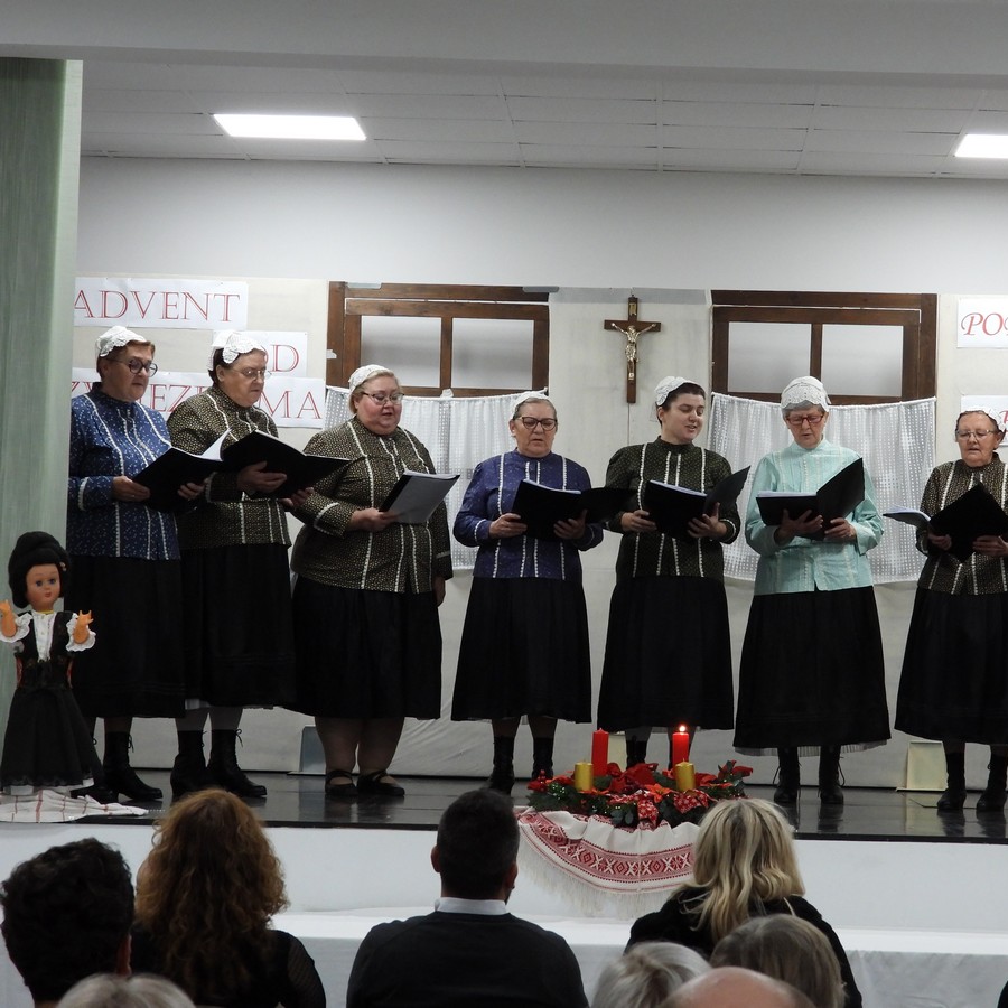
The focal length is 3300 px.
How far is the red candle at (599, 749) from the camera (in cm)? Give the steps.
Endpoints: (601, 729), (598, 774)
True span ≈ 15.5 cm
Span in pixels = √((601 - 598)² + (774 - 729)²) = 45 px
Depth = focal length · true span / span in pixels = 3300 · 15.5 / 45 = 1136.7 cm
